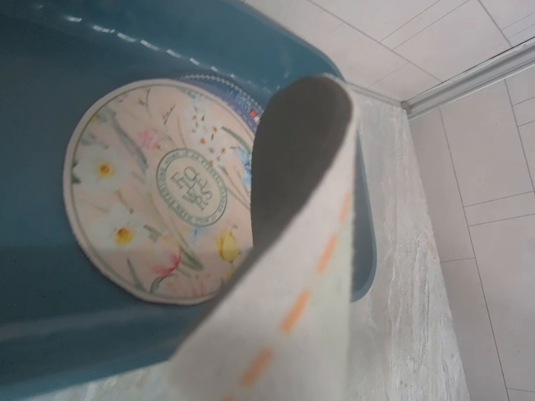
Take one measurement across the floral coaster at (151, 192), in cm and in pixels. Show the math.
Real size ≈ 16.5 cm
Edges: (151, 300), (164, 79)
Apparent size = √((164 − 151)² + (300 − 79)²) = 221 px
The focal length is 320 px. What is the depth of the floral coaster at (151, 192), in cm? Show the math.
Depth = focal length × real size / apparent size = 320 × 16.5 / 221 = 23.9 cm
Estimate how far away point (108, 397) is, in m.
0.21
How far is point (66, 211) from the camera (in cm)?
20.8
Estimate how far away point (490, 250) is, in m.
0.63
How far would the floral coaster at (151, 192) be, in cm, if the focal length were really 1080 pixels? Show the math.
Depth = focal length × real size / apparent size = 1080 × 16.5 / 221 = 80.6 cm
